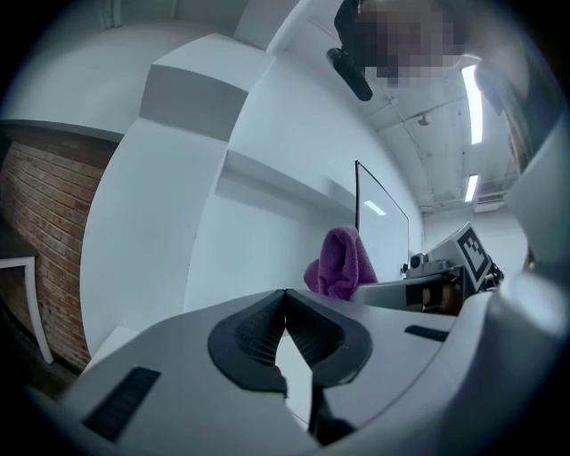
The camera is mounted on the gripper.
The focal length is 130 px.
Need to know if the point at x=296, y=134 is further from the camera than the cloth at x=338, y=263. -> Yes
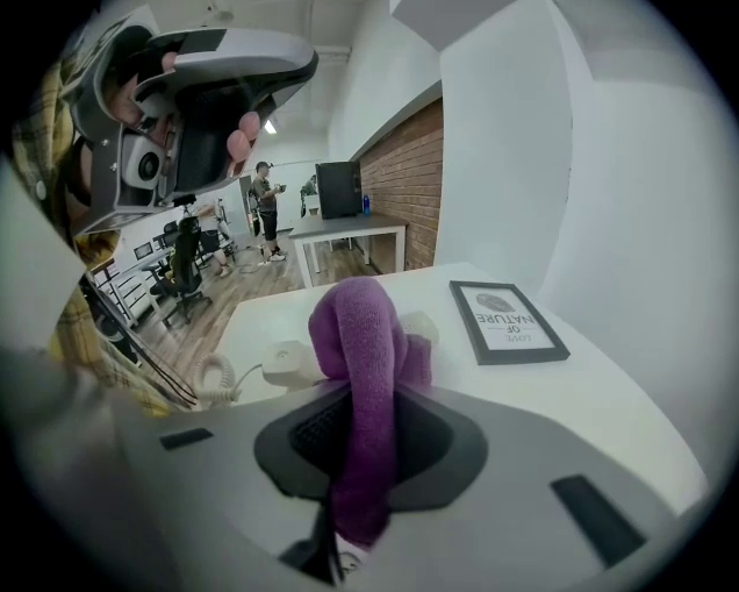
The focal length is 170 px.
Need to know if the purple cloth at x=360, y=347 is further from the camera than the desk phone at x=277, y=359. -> No
